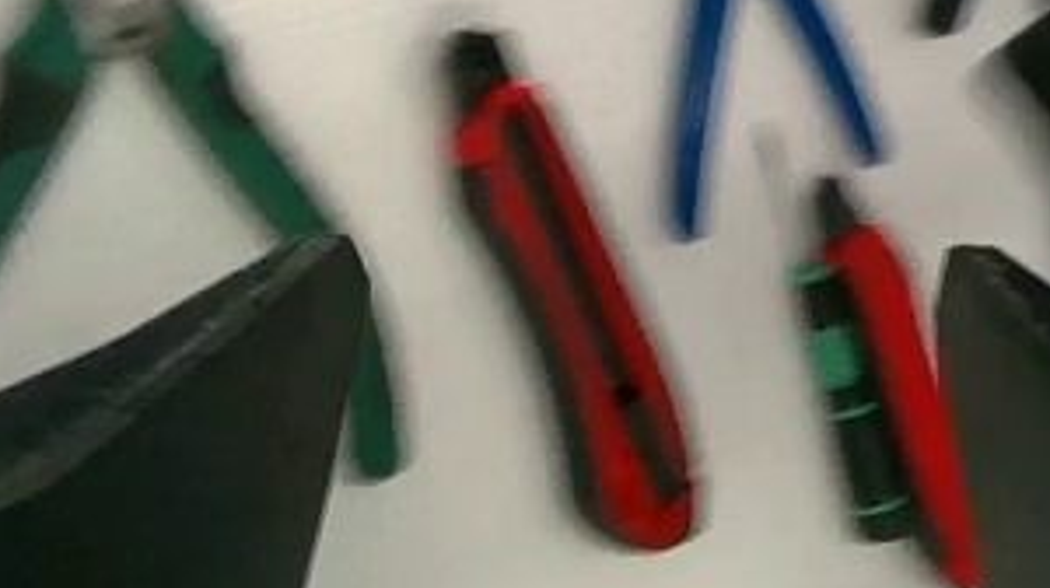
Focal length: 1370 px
The real-world width of the red-and-black utility knife seen at (530, 208) is close to 3 centimetres.
Relative to the camera, the red-and-black utility knife seen at (530, 208) sits at a depth of 34 centimetres.
